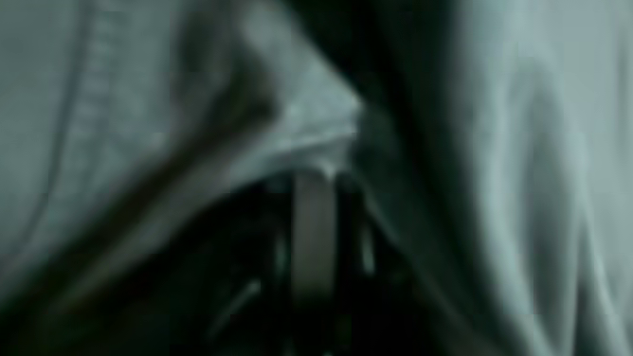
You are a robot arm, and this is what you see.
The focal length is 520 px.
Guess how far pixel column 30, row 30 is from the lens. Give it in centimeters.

8.8 cm

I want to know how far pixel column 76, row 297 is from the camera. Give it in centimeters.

9.0 cm

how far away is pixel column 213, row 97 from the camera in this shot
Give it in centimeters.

10.2 cm

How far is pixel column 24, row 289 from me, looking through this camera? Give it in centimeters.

9.0 cm

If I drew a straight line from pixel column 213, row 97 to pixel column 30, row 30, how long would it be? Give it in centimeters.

3.2 cm

